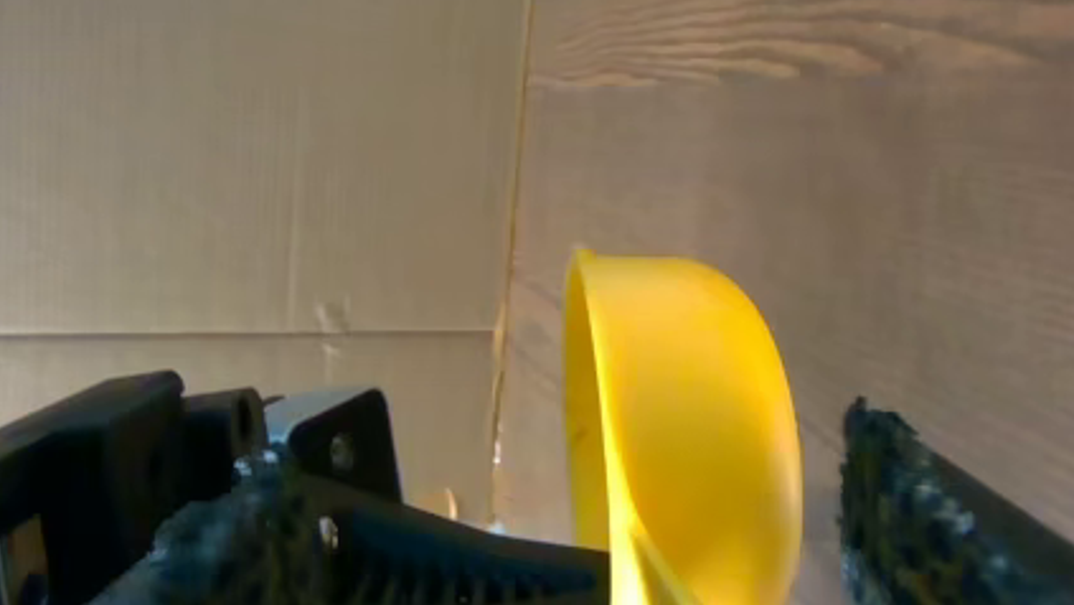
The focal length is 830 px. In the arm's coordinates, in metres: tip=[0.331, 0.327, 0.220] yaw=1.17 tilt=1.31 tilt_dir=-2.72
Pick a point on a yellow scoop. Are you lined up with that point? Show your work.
Yellow scoop: pixel (684, 430)
Spot straight below the gripper: (639, 515)
Gap right in the picture ≈ -0.009 m (measured in the arm's xy plane; from this camera angle, the point appears right of the landing spot)
Gap up in the picture ≈ 0.010 m
Picture right, in the arm's axes = (cos(yaw), sin(yaw)) = (cos(1.17), sin(1.17)) = (0.390, 0.921)
Picture up, in the arm's axes = (-sin(yaw), cos(yaw)) = (-0.921, 0.390)
Move = gap right × picture right + gap up × picture up = -0.009 × (0.390, 0.921) + 0.010 × (-0.921, 0.390) = (-0.013, -0.004) m
Goal = tip + move = (0.331, 0.327) + (-0.013, -0.004) = (0.318, 0.323) m
Length of the move = √((-0.013)² + (-0.004)²) = 0.014 m
Lined up (within 0.02 m)? 0.014 < 0.02, so yes
